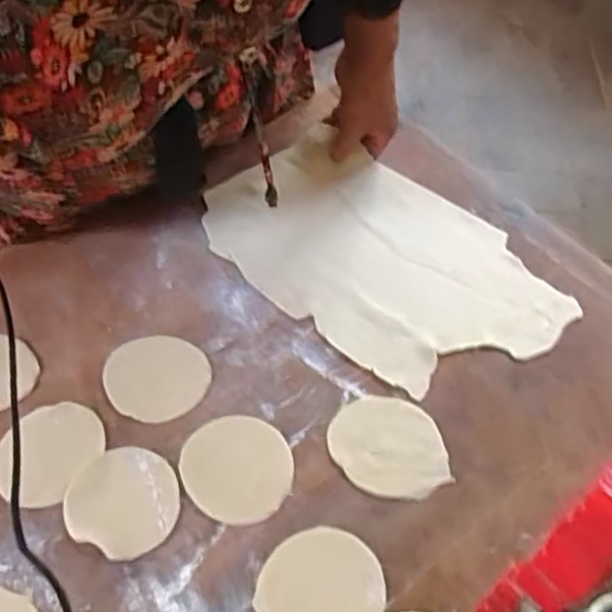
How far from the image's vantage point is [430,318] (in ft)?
1.929

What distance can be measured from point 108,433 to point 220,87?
272mm

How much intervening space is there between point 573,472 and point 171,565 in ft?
0.984

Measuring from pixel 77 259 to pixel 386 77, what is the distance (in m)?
0.331

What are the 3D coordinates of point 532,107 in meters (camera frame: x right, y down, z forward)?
(0.576, -0.506, 1.724)

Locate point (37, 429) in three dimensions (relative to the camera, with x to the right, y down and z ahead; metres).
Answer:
(-0.208, 0.095, 0.525)

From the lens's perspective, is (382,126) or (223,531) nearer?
(223,531)

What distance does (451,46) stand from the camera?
185.0 centimetres

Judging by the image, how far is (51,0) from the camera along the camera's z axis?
0.240 meters

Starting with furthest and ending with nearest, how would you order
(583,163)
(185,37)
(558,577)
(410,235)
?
(583,163) > (410,235) > (185,37) > (558,577)

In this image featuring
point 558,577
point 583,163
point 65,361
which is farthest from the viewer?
point 583,163

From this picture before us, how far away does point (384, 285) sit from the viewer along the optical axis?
61.3 cm

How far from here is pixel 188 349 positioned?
564 mm

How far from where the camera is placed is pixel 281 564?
465 millimetres

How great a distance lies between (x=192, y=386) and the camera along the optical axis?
1.790 ft

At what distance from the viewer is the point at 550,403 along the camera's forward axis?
54.5 centimetres

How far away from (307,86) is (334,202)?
17.4 cm

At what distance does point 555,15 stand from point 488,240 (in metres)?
1.710

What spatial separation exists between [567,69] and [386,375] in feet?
5.398

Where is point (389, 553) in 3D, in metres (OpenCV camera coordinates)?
(0.058, 0.172, 0.472)

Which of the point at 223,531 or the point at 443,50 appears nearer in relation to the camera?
the point at 223,531

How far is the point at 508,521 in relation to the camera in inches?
19.16

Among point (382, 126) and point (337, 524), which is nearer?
point (337, 524)
